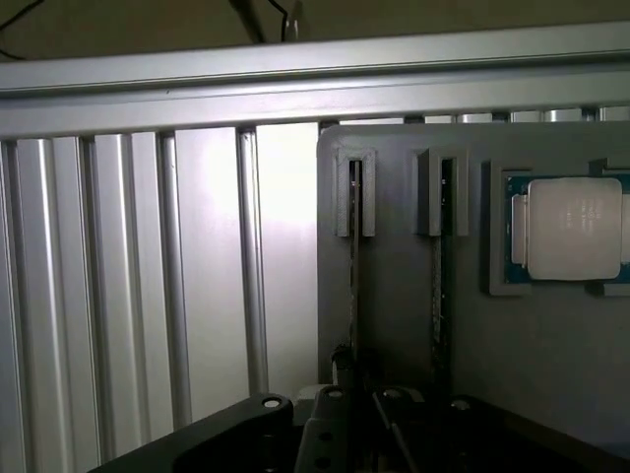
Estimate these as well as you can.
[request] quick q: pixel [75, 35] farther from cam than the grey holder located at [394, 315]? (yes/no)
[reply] yes
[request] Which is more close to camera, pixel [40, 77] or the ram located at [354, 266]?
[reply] Of the ram located at [354, 266] and pixel [40, 77], the one nearer the lens is the ram located at [354, 266].
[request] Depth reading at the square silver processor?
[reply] The depth of the square silver processor is 15.6 cm.
